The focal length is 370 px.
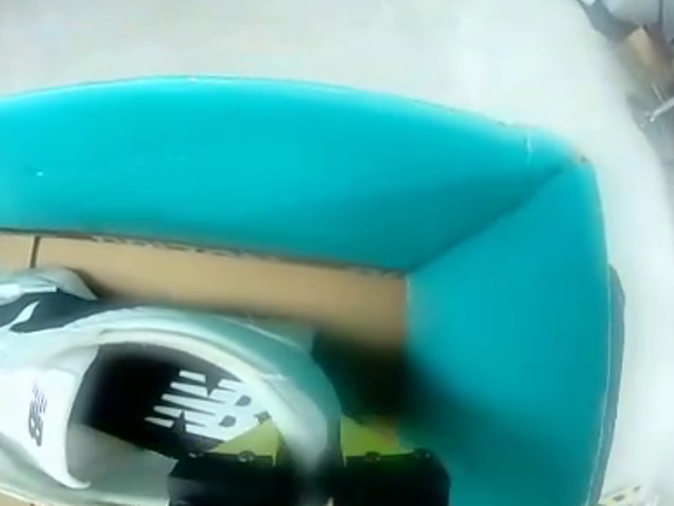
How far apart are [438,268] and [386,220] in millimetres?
54

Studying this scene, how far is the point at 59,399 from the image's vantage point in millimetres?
89

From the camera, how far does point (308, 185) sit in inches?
4.33

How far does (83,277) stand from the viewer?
19.1 centimetres

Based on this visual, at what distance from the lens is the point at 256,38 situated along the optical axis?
249 mm

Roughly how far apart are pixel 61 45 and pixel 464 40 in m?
0.38

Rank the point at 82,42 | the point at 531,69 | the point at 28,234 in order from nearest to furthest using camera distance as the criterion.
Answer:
1. the point at 28,234
2. the point at 82,42
3. the point at 531,69

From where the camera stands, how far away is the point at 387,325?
0.21m

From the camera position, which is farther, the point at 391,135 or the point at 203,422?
the point at 203,422

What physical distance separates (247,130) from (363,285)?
145 mm

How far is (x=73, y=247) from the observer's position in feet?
0.64

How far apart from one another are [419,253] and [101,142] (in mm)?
136

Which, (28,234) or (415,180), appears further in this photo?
(28,234)

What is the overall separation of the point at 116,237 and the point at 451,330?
7.22 inches

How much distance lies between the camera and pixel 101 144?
8.5cm

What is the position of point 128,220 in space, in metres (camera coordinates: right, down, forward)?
(-0.093, -0.016, 0.145)

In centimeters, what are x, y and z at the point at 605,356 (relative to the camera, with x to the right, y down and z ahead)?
(6.4, 2.2, 6.6)

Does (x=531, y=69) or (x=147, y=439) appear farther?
(x=531, y=69)

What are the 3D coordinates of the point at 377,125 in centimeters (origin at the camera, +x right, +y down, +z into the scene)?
(0.9, -2.9, 7.9)

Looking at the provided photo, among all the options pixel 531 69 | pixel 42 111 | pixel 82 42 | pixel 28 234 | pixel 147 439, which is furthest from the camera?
pixel 531 69

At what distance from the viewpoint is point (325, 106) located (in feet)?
0.24

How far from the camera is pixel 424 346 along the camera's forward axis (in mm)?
180

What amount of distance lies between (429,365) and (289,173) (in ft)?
0.39
